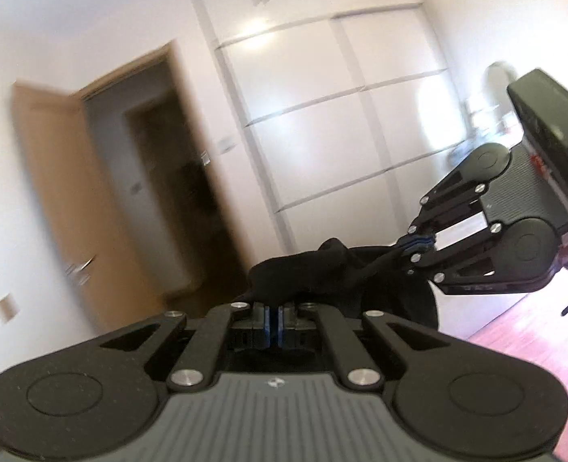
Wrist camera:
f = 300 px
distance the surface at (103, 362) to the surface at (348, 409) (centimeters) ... 5.8
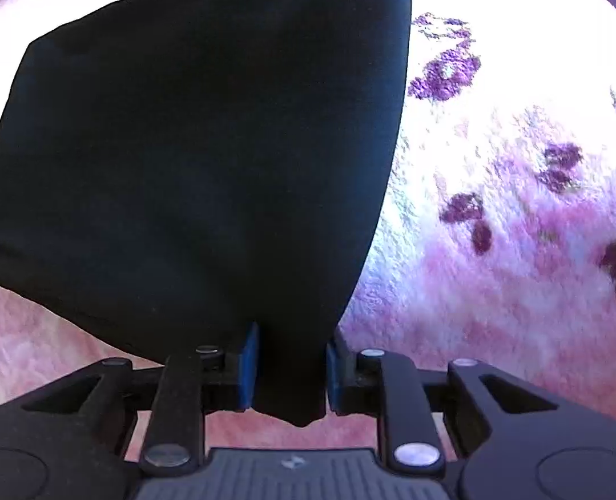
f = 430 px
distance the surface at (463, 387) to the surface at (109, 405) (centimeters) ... 7.2
